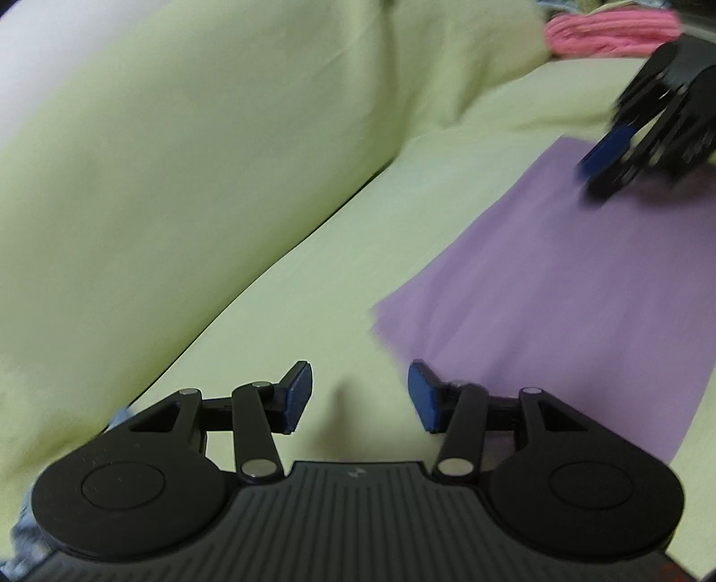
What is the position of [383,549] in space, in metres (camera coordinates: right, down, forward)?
(0.004, 0.039, 0.041)

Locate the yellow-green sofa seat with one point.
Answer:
(313, 286)

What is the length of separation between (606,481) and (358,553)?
2.00 inches

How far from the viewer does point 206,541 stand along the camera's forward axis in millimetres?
39

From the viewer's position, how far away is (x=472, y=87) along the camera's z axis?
55.0 centimetres

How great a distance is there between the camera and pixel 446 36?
0.512 meters

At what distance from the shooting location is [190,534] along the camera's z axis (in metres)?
0.039

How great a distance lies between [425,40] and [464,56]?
92mm

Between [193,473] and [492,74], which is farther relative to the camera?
[492,74]

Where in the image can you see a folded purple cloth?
(559, 286)

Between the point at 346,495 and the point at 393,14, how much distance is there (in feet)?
2.345

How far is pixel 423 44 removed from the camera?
20.08 inches

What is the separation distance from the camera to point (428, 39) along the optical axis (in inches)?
19.96

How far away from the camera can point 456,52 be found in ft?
1.740

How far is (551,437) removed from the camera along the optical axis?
65 mm

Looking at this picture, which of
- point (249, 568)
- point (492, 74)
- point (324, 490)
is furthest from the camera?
point (492, 74)

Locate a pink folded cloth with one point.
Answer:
(613, 27)

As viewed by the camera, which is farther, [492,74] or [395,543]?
[492,74]

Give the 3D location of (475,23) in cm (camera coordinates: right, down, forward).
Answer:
(25.3, -60.7, 51.7)
